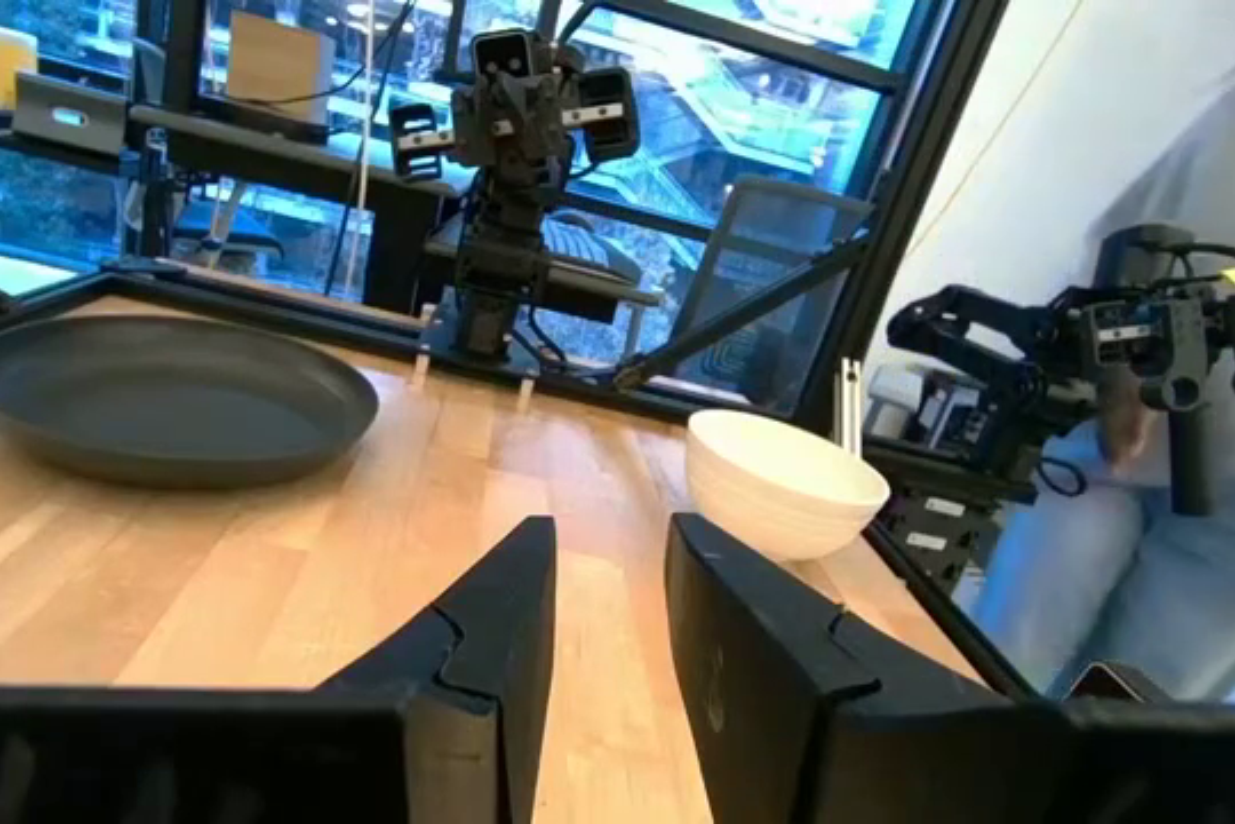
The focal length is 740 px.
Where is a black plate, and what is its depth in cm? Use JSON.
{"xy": [156, 401], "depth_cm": 52.5}
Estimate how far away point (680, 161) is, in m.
3.351
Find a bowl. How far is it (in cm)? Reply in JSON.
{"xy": [781, 488], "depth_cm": 49.6}
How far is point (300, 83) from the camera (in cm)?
120.5
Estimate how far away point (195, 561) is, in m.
0.372
